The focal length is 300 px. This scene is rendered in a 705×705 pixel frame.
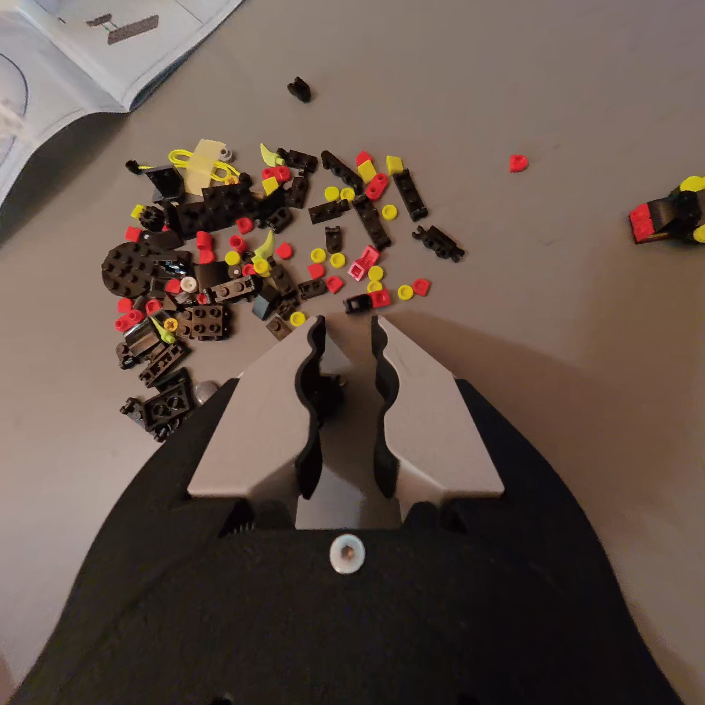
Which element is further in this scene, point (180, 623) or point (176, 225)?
point (176, 225)

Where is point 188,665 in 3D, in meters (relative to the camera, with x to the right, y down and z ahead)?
(-0.022, 0.041, 0.039)

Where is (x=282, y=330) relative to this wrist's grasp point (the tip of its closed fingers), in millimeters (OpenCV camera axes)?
(-36, 3, 2)

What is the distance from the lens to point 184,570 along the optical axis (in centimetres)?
4.8

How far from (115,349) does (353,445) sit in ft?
0.459

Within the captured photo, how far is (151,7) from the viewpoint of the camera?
0.182m

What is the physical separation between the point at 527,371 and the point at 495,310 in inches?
1.34

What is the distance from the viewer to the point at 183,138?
0.175 m

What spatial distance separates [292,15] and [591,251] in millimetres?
222

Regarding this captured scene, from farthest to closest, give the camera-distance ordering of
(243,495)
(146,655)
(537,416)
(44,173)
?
(44,173) → (537,416) → (243,495) → (146,655)

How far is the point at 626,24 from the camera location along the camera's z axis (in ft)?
0.537

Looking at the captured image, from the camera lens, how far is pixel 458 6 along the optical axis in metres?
0.172

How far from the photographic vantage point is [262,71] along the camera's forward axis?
0.176 meters

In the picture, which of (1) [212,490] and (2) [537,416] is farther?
(2) [537,416]

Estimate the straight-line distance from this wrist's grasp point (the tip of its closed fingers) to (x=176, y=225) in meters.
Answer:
0.108

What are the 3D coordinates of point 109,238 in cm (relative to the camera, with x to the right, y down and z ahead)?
(-14.0, -6.5, 17.0)

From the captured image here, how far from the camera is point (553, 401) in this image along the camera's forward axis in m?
0.145

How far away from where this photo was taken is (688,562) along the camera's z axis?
0.434ft

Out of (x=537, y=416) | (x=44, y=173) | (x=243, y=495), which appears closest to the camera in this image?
(x=243, y=495)

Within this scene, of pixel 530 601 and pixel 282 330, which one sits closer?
pixel 530 601

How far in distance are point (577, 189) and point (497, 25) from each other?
108 mm

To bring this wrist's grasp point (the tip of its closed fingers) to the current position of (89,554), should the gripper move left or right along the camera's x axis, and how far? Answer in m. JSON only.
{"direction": "left", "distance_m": 0.048}

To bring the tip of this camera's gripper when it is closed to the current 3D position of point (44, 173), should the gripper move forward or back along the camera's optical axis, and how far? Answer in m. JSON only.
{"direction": "forward", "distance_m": 0.025}

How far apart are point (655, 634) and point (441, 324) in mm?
165

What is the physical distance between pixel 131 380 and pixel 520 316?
8.17 inches

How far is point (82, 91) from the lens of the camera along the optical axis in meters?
0.170

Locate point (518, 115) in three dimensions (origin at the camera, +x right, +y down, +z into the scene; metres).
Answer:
(0.091, -0.130, 0.162)
